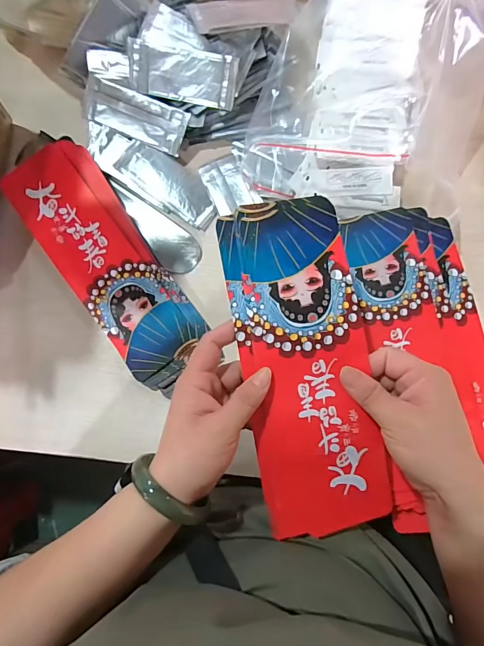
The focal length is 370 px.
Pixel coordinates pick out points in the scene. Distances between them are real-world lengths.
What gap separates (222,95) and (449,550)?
48.5cm

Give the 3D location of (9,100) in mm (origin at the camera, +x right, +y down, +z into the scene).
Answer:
(-285, -273, 466)

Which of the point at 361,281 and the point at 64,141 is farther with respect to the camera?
the point at 64,141

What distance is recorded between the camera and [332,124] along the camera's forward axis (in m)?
0.40

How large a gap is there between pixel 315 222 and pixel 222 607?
27.7cm

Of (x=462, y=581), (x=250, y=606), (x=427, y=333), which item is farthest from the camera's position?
(x=427, y=333)

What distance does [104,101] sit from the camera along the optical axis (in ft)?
1.42

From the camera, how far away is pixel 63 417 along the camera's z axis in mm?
396

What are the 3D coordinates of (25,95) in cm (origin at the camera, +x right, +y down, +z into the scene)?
(-27.5, -28.9, 48.3)

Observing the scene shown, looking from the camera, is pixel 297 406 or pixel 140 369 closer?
pixel 297 406

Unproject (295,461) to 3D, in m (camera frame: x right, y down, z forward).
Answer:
(0.045, 0.117, 0.306)

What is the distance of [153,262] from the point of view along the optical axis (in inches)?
15.99

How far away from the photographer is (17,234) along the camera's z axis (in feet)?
1.47

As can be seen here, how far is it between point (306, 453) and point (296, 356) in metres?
0.08

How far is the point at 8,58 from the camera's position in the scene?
47.1cm

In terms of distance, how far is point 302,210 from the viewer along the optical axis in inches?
11.82

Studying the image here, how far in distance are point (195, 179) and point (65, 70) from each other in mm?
187

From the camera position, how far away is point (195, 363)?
0.29m

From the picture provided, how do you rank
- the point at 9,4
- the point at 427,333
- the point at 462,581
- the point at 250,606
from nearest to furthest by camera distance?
1. the point at 250,606
2. the point at 462,581
3. the point at 427,333
4. the point at 9,4

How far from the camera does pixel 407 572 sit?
0.34 metres

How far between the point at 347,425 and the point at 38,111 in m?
0.54

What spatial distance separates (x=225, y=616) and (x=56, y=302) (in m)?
0.34

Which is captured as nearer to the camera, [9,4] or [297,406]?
[297,406]
